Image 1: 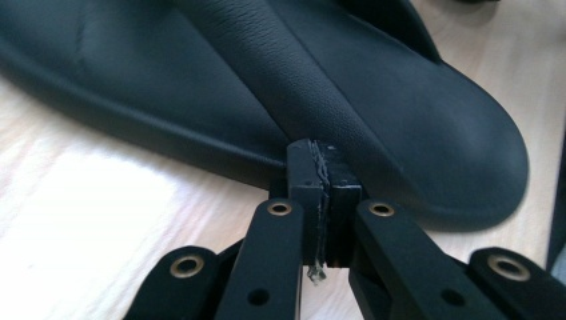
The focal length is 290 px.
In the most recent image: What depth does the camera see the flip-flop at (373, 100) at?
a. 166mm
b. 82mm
a
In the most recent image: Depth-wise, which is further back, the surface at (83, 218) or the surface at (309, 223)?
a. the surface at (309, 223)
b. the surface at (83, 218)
b
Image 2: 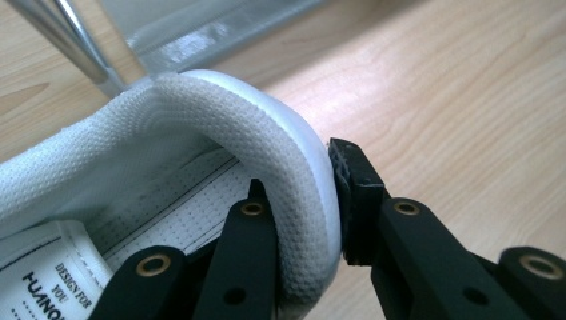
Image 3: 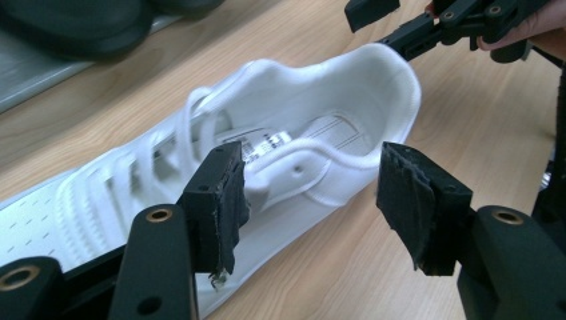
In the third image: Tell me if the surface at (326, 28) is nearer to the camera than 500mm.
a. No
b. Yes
b
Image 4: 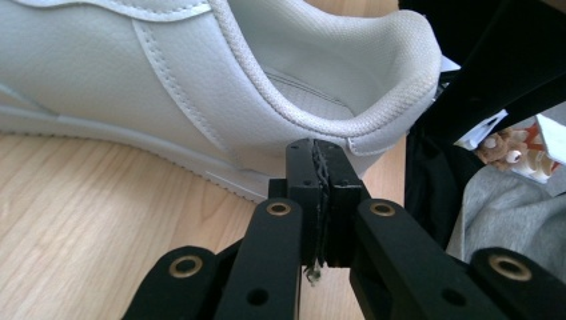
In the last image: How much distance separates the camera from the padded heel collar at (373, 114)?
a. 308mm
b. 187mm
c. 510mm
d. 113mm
d
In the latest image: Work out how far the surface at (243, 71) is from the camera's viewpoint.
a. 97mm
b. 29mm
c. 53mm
a
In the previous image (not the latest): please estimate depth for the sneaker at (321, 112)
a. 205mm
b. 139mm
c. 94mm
a
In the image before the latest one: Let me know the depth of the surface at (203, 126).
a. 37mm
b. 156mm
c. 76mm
b
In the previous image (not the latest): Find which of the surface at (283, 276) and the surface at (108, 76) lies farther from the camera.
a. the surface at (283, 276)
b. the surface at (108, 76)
b
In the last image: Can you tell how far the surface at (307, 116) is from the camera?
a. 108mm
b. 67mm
a
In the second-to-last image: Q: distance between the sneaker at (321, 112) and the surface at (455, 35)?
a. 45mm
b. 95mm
b
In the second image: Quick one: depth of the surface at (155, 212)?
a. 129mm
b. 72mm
a
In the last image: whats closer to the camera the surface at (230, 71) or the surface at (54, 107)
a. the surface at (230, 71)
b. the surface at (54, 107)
a
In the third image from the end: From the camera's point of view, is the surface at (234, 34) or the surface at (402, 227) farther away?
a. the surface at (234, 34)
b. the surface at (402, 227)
a
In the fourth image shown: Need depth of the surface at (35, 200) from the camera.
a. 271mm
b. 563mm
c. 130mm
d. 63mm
c
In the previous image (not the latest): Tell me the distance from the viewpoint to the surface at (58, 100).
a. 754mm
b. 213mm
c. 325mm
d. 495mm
b
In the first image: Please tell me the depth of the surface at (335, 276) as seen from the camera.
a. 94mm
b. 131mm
b
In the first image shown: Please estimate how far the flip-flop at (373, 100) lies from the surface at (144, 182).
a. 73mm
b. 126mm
b
